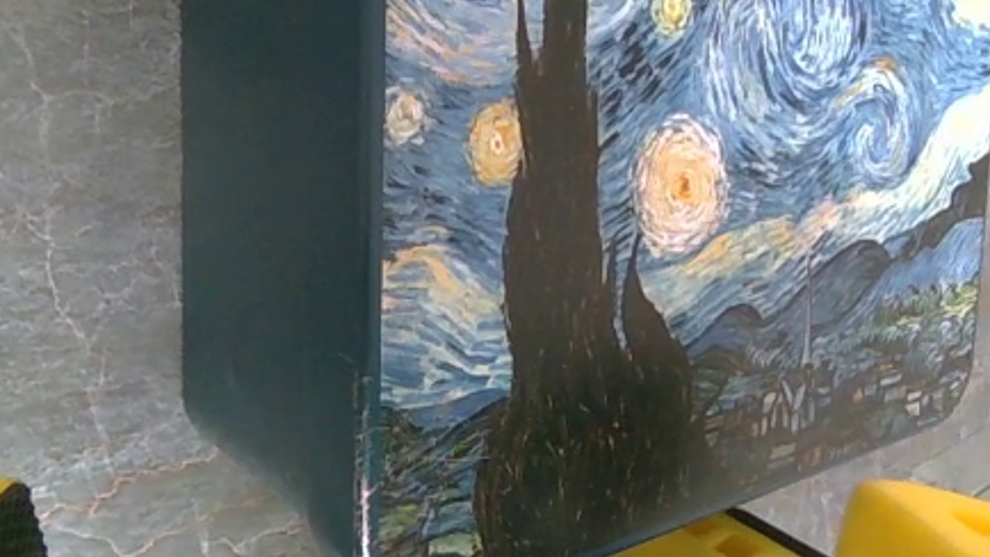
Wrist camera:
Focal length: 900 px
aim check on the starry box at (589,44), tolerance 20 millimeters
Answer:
no
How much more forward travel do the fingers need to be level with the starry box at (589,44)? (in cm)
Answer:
6.1 centimeters
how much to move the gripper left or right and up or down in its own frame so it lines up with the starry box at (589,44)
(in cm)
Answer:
right: 2.2 centimeters / up: 3.3 centimeters
